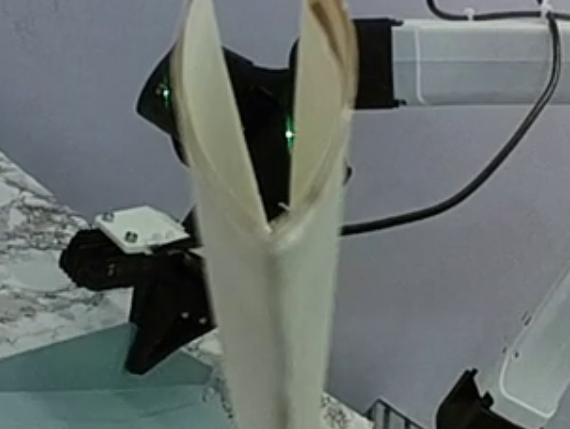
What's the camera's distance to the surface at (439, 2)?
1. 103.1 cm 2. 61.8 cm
2. 61.8 cm
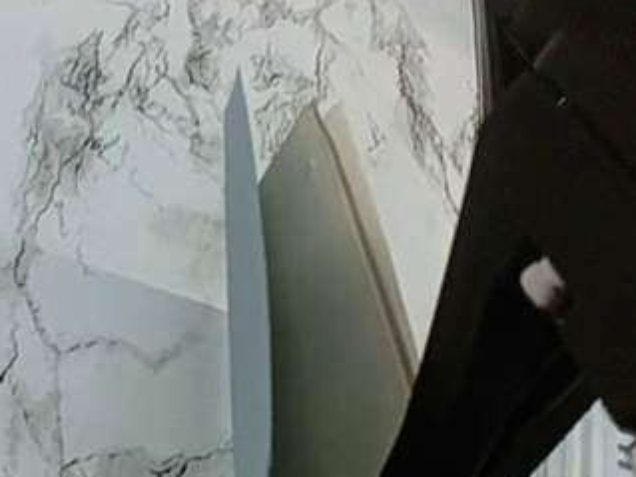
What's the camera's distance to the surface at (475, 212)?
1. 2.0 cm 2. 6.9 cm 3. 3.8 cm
2. 6.9 cm
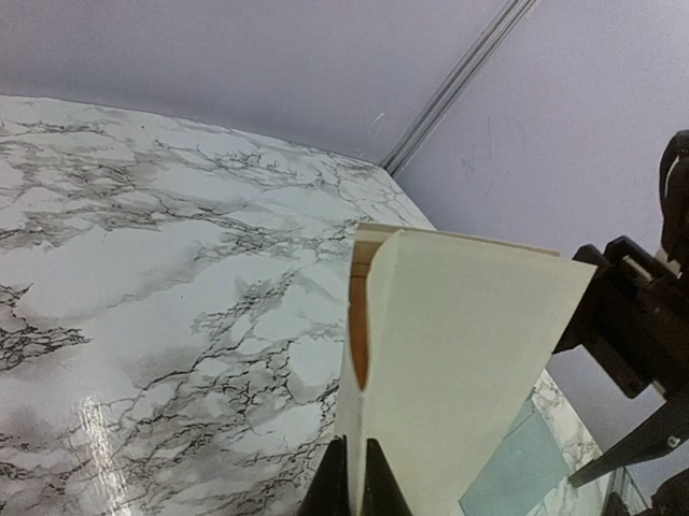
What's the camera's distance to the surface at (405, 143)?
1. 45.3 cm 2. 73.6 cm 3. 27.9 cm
2. 73.6 cm
